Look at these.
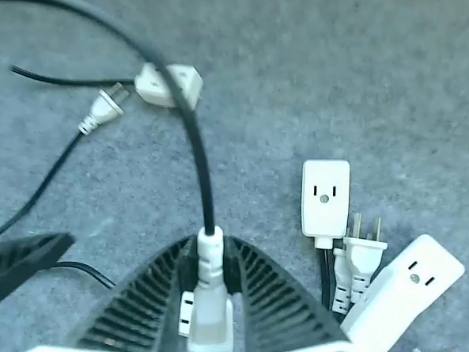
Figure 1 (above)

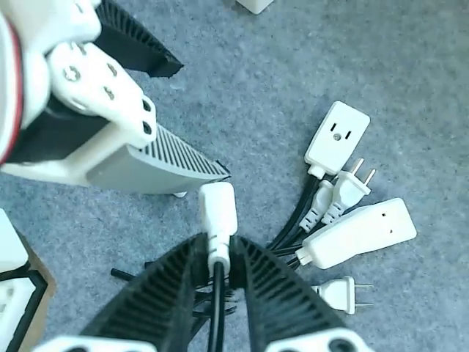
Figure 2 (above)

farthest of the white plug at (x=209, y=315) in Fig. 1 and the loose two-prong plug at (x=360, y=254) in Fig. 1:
The loose two-prong plug
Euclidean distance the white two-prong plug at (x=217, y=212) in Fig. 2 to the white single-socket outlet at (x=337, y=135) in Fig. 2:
13.7 cm
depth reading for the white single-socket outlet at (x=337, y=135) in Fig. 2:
23.7 cm
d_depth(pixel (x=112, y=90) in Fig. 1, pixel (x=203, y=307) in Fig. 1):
19.3 cm
